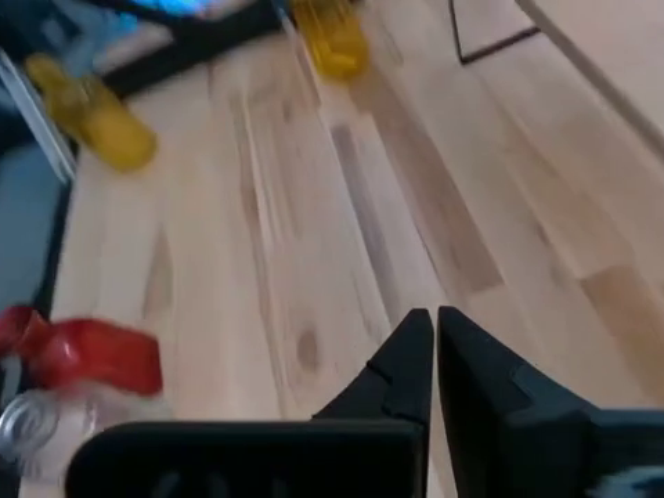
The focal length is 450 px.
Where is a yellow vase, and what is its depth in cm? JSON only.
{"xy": [86, 111], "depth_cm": 45.5}
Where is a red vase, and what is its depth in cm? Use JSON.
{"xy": [74, 350], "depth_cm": 30.2}
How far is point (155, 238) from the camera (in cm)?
44.5
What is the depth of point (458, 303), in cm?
32.2
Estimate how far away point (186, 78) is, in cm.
58.6
